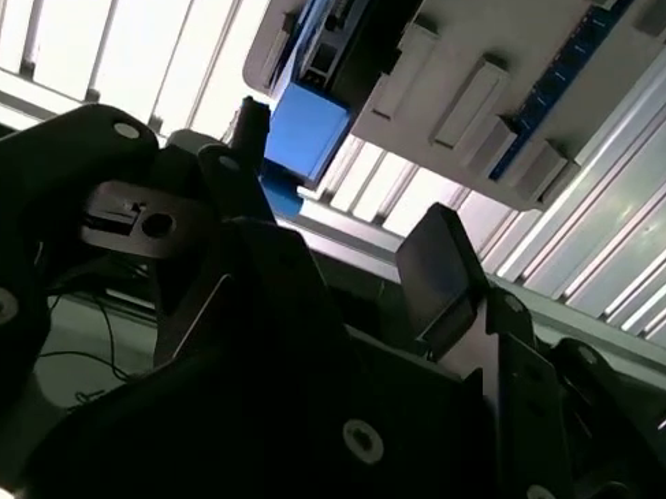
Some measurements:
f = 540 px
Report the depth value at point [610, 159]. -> 347 millimetres.
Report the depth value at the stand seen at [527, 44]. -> 298 millimetres.
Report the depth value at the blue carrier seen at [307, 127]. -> 165 millimetres.
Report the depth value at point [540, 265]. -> 395 millimetres.
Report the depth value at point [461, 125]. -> 316 millimetres.
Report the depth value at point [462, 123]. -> 316 millimetres.
